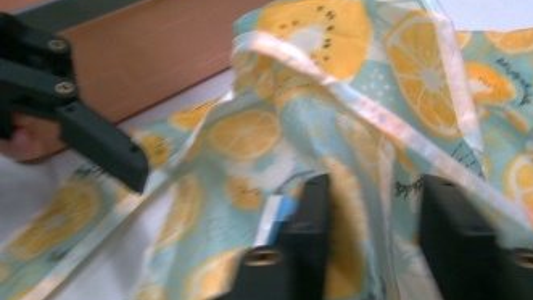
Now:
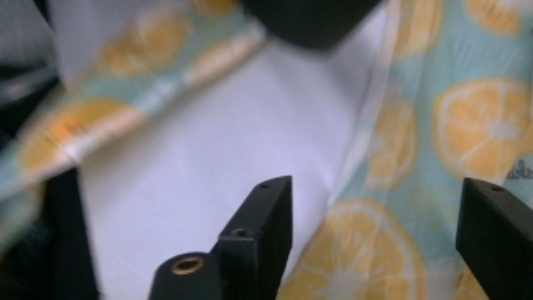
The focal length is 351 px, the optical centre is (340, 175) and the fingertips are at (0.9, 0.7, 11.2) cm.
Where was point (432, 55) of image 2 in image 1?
[188, 239]
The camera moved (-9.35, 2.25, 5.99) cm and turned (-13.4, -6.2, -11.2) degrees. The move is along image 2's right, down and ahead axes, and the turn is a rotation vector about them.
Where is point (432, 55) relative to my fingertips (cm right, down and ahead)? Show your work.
Match in image 1: (188, 239)
Lens distortion: small
With the camera's turn undone = (188, 239) rotated by (13.4, 6.2, 11.2) degrees = (231, 130)
Parallax in x = 231 - 432 = -201 px
Pixels from centre = 231 - 340 = -109 px
Depth = (focal length × move right - pixels from centre × move ahead) / parallax = (351 × (-9.35) - (-109) × 5.99) / (-201) = (-3281.85 - (-652.91)) / (-201) = -2628.94 / (-201) = 13.1 cm
Right of the camera = (x - centre x) × depth / focal length = (432 - 340) × 13.1 / 351 = 3.4 cm
Down from the camera = (y - centre y) × depth / focal length = (55 - 175) × 13.1 / 351 = -4.5 cm
Offset = (right, down, depth) - fingertips = (3.4, -4.5, 13.1) - (0.9, 0.7, 11.2) = (2.5, -5.2, 1.9) cm
If I closed now, would that point be between the fingertips? no
